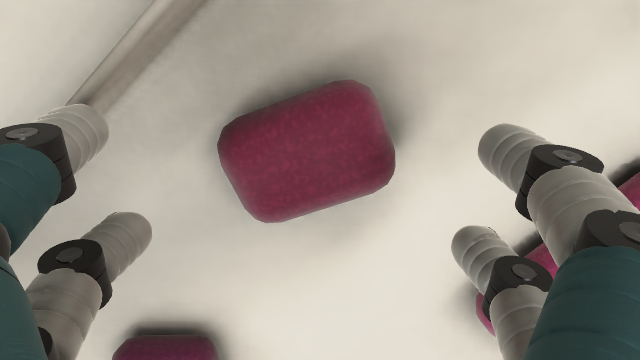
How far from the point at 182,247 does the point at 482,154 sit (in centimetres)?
15.9

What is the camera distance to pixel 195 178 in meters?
0.201

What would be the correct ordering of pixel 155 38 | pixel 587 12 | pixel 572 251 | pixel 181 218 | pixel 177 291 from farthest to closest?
pixel 177 291
pixel 181 218
pixel 587 12
pixel 155 38
pixel 572 251

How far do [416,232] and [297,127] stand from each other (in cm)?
9.3

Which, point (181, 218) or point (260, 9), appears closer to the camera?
point (260, 9)

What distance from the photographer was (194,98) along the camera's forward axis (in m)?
0.183

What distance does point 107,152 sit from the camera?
0.641 feet

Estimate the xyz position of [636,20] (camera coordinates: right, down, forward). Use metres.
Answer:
(0.124, -0.063, 0.166)

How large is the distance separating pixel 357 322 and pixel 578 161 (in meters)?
0.173

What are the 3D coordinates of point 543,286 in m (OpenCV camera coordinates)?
(0.062, 0.029, 0.117)

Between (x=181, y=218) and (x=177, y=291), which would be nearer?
(x=181, y=218)

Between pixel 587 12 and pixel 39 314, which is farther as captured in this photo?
pixel 587 12

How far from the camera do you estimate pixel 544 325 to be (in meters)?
0.061

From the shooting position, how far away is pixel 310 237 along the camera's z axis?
0.713 feet

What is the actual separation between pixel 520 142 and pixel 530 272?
38 millimetres

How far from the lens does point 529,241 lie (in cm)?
21.7

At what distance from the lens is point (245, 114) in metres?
0.171

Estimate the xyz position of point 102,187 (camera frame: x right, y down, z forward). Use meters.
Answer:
(-0.105, 0.004, 0.204)

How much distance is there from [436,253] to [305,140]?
0.345ft

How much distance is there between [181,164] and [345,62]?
8.9 cm

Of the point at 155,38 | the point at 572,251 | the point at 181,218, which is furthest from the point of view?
the point at 181,218

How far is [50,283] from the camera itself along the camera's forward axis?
4.24 inches

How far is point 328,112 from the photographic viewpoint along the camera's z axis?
15.6cm
